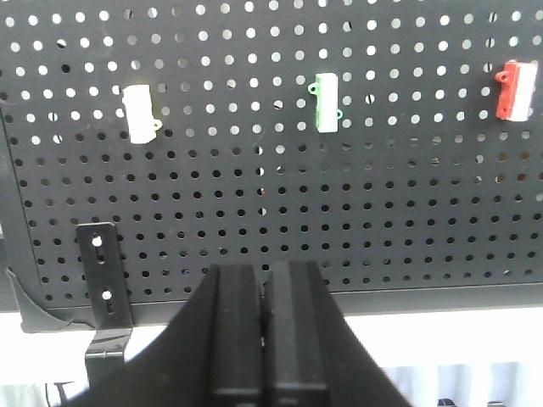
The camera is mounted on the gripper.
Is the spot at <120, 249> further back in the scene than the spot at <512, 24>? Reply YES or NO.

YES

What distance is there between the spot at <502, 264> and the spot at <329, 35>? Roughly is fine.

My estimate is 23 cm.

What distance separates the spot at <283, 132> from the camera? Roughly is fine.

30 cm or so.

What depth would a depth sensor at the camera report for the spot at <329, 35>? Roughly is fine.

The depth is 29 cm.

Depth reading at the spot at <502, 264>? Roughly is fine.

It's about 34 cm away.

How far back from the lens is the spot at <364, 302>? Roughly is fine.

35 cm.

What is the depth value of the spot at <233, 154>? Roughly is fine.

I'd say 31 cm.

